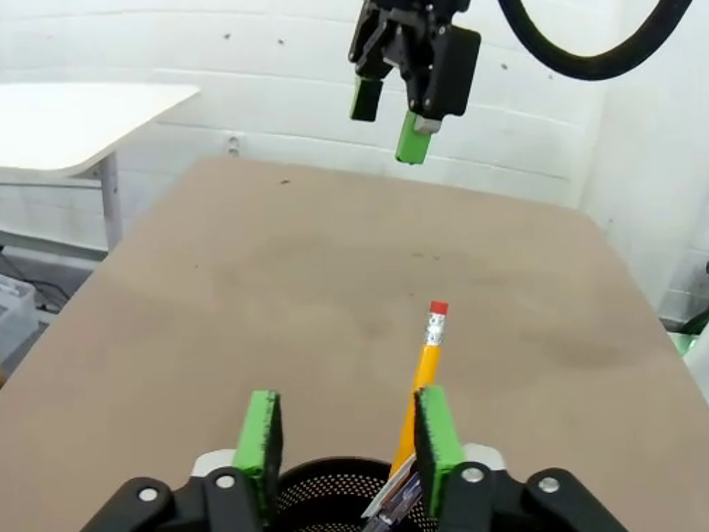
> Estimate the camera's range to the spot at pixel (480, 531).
I'd estimate 8.3 centimeters.
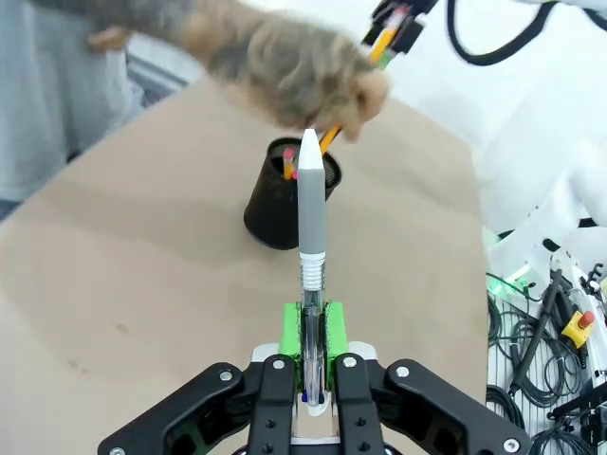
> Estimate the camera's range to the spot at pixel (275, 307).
I'd estimate 33.5 centimeters.
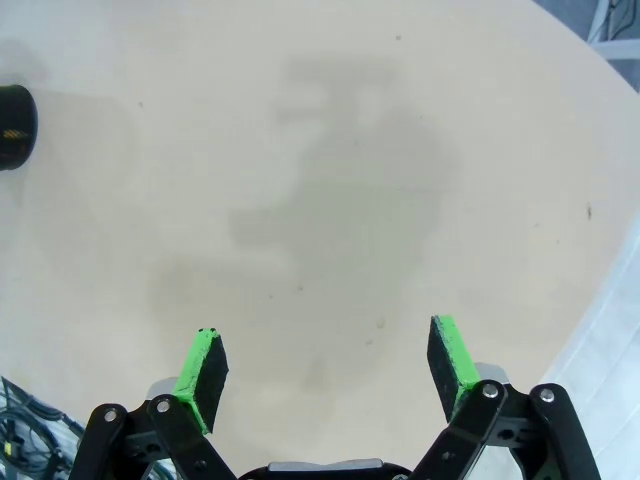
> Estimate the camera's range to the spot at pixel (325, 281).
I'd estimate 29.5 centimeters.
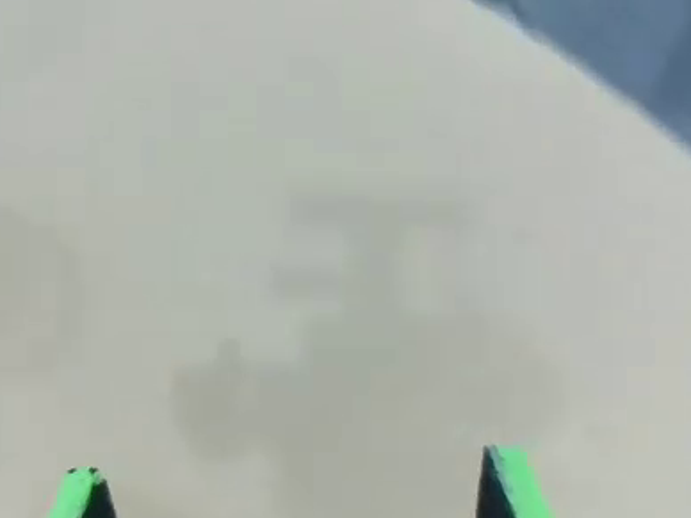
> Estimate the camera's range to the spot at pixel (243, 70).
I'd estimate 30.4 centimeters.
